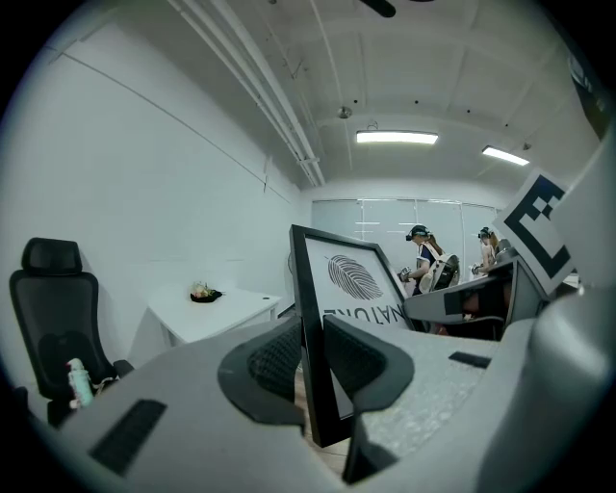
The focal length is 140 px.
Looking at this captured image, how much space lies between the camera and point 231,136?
1.27 m

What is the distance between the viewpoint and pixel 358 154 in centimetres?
290.4

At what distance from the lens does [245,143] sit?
4.957ft

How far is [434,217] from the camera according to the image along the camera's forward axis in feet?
7.95

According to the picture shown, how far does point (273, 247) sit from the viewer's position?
231.0 centimetres

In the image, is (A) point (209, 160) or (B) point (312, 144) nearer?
(A) point (209, 160)

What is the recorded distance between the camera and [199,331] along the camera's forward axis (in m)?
0.60

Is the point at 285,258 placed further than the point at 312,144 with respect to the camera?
Yes

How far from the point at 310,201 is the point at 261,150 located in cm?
159.1

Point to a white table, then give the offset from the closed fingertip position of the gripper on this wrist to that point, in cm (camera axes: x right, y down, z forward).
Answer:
(216,309), offset (-68.3, 40.8, 78.4)

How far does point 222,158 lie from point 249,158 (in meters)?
0.46

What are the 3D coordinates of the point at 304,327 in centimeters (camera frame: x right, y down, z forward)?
(-0.4, 6.6, 10.7)

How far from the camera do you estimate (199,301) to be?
3.123 ft

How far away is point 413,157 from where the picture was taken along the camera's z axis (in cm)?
255.0

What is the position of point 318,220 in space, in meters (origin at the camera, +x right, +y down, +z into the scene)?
(0.178, -0.558, 3.135)

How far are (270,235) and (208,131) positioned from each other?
1569mm

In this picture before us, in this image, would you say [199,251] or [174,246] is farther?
[199,251]

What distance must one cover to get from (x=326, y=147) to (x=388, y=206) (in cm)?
190.5
